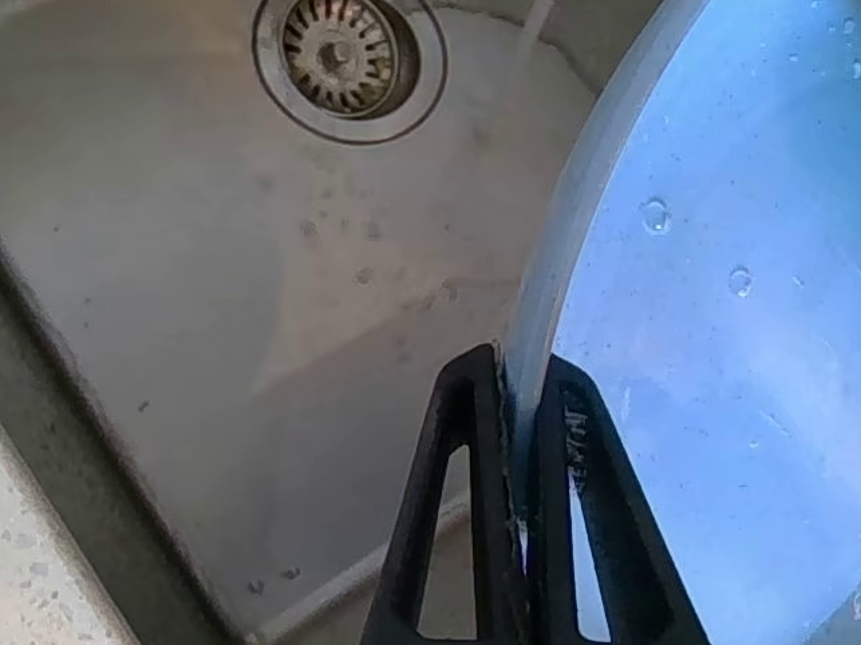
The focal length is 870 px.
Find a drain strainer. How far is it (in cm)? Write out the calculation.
Position in the image: (347, 32)
Opposite edges: (255, 52), (445, 52)
Apparent size = 445 − 255 = 190 px
Actual size ≈ 11.9 cm
Distance from the camera = focal length × actual size ÷ apparent size = 870 × 11.9 ÷ 190 = 54.5 cm
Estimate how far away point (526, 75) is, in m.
0.56
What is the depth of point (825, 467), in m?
0.20
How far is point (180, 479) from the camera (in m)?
0.46
